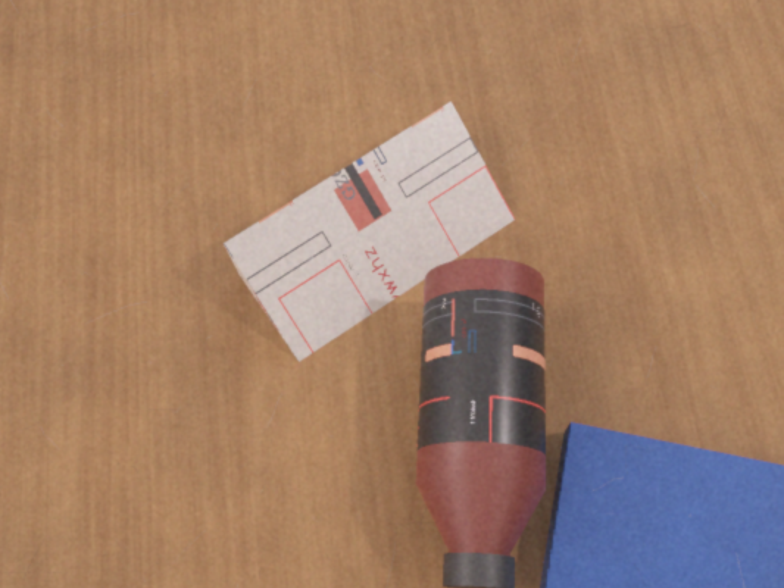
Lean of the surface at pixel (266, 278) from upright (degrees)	58
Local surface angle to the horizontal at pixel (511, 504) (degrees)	42
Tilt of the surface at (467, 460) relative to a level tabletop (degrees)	15
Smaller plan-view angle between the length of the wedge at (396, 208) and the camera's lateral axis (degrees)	35
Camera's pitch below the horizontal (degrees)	68
